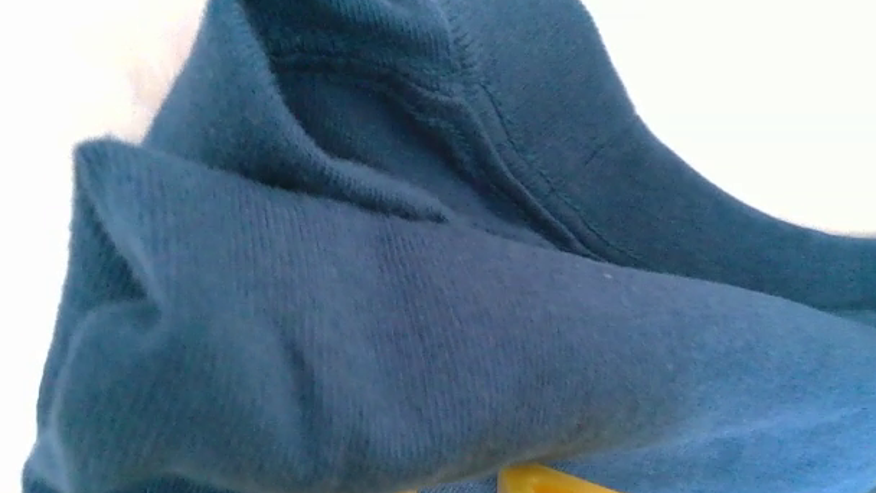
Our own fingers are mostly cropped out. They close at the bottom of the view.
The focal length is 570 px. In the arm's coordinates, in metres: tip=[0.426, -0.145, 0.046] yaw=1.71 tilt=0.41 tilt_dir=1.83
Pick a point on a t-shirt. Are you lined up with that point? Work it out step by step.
T-shirt: at (398, 252)
Spot straight below the gripper: (457, 491)
Gap right in the picture ≈ -0.008 m
Gap up in the picture ≈ 0.043 m
Picture right, in the arm's axes = (cos(yaw), sin(yaw)) = (cos(1.71), sin(1.71)) = (-0.139, 0.990)
Picture up, in the arm's axes = (-sin(yaw), cos(yaw)) = (-0.990, -0.139)
Move = gap right × picture right + gap up × picture up = -0.008 × (-0.139, 0.990) + 0.043 × (-0.990, -0.139) = (-0.041, -0.014) m
Target = tip + move = (0.426, -0.145) + (-0.041, -0.014) = (0.385, -0.159) m
Distance to move = √((-0.041)² + (-0.014)²) = 0.043 m
Lined up (within 0.02 m)? 0.043 ≥ 0.02, so no
